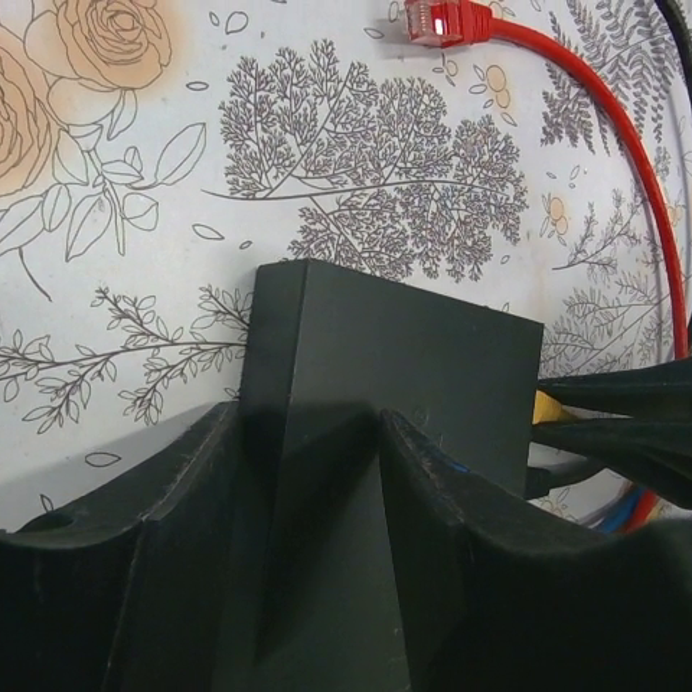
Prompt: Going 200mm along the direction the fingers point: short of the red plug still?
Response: no

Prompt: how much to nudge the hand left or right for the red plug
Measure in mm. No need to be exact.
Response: 38mm right

